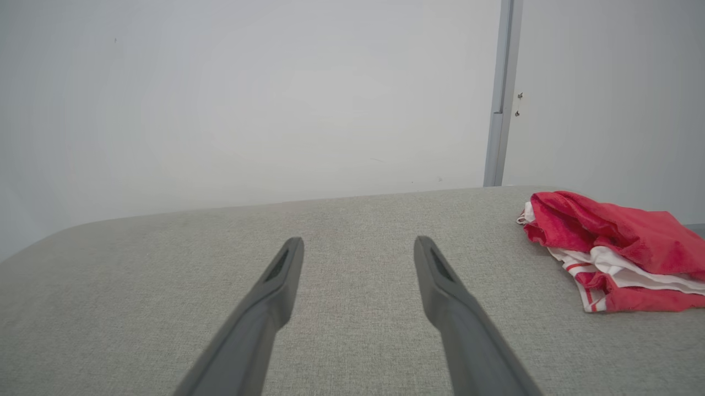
- So how far away from us is the surface at (453, 72) in this picture, in inches? Return JSON.
- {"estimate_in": 21.7}
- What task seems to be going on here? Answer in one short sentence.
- The gripper seems to be about to handle or fold some cloth.
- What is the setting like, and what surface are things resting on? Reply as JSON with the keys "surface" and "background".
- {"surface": "flat, grey-beige, finely textured surface", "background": "plain pale walls or panels with a grey vertical strip"}
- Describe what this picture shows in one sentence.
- Two dark gripper fingers point out over a grey-beige textured surface, with a loosely folded red and white cloth at the right and plain pale walls or panels behind.
